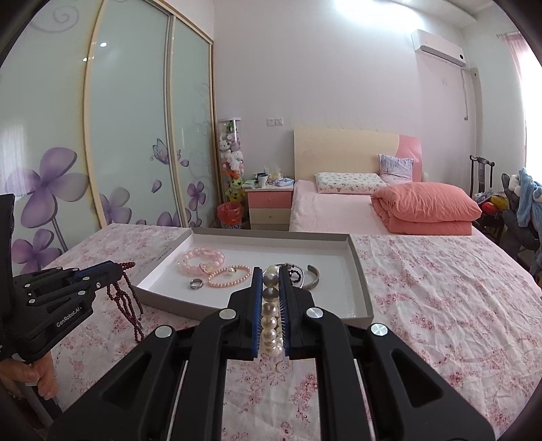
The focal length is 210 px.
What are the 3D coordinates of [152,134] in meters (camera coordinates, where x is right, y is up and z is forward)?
(-0.831, 0.603, 1.217)

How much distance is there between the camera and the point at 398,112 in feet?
5.848

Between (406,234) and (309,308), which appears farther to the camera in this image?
(406,234)

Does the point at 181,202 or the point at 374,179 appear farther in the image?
the point at 374,179

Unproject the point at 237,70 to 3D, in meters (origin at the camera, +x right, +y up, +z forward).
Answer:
(-0.372, 1.672, 1.889)

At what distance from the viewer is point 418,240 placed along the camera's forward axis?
1.267 ft

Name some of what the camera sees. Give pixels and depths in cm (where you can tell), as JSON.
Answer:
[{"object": "pale pink bead bracelet", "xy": [200, 260]}, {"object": "white pearl strand", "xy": [271, 315]}, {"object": "small pink pearl bracelet", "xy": [228, 276]}, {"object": "grey shallow tray", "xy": [358, 271], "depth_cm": 27.9}, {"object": "silver ring", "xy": [195, 283]}, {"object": "dark red bead strand", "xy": [125, 302]}]

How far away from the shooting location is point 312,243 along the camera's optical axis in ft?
1.262

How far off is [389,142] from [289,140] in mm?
1103

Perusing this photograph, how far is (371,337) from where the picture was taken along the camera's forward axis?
61 mm

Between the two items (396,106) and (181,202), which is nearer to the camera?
(181,202)

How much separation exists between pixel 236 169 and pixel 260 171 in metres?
0.287

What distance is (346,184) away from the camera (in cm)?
171.0

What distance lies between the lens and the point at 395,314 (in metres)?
0.216

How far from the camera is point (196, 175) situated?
186.7 cm

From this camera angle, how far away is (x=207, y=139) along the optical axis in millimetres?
2020

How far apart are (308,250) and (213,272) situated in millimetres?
174

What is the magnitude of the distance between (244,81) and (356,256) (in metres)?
2.312
